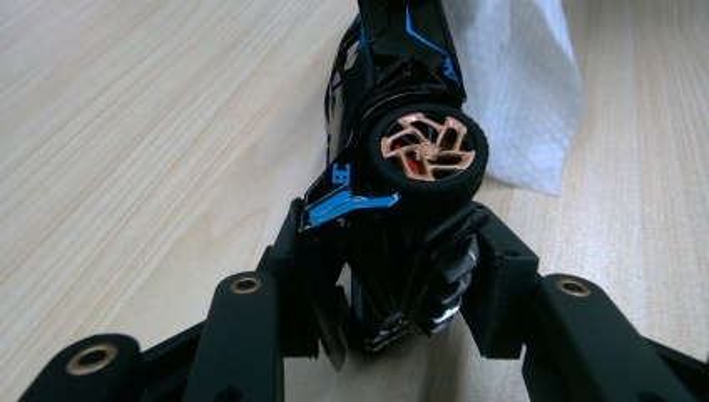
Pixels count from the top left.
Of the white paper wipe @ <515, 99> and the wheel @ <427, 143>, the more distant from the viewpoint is the white paper wipe.
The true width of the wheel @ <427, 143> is 0.024 meters.
